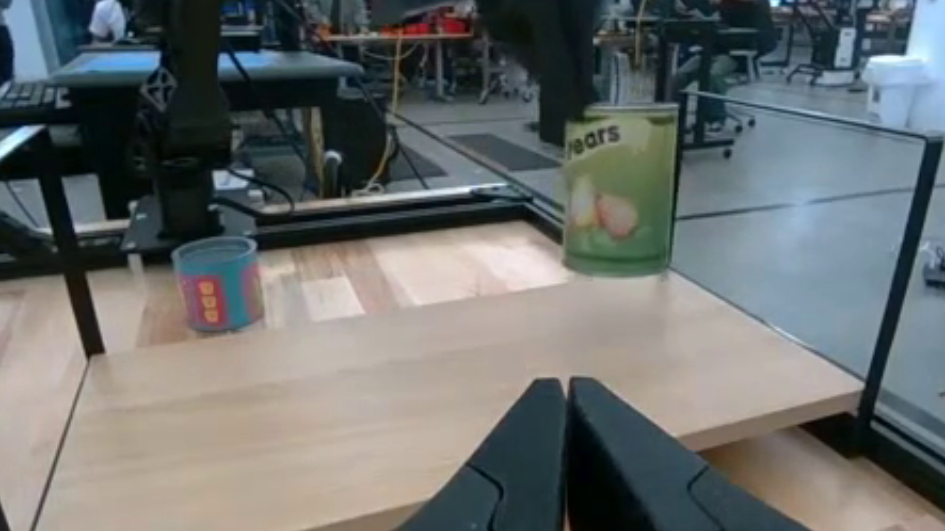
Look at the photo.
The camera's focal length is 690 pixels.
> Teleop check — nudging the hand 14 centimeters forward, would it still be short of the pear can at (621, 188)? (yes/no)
yes
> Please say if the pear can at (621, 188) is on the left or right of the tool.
right
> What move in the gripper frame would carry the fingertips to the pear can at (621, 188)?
6.2 centimeters right, then 3.3 centimeters down, then 32.3 centimeters forward
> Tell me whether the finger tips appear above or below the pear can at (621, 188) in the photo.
below
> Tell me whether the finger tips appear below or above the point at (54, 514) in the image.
above
